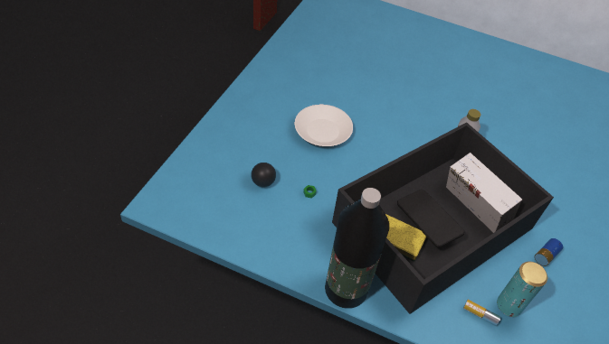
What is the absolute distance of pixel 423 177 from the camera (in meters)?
1.32

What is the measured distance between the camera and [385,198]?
1.27m

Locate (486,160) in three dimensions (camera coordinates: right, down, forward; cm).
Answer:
(42.2, -2.7, 126.7)

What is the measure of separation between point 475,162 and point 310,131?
40.9 centimetres

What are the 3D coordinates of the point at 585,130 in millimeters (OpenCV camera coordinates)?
(761, -113, 1470)

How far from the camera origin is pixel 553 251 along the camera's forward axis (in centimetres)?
117.1

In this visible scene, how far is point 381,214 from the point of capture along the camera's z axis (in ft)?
2.97

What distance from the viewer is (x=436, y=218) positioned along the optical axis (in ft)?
3.93

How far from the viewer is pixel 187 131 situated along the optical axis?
227.9cm

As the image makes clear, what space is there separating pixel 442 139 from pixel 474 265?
0.29 metres

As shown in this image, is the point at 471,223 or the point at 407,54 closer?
the point at 471,223

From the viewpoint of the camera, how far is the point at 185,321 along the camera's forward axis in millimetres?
1756

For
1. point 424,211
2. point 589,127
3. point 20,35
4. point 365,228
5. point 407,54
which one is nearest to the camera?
point 365,228

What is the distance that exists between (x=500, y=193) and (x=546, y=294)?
0.23 m

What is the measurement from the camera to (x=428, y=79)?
1.56 m

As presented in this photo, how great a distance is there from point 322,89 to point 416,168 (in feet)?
1.24

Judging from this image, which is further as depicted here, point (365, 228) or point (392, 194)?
point (392, 194)
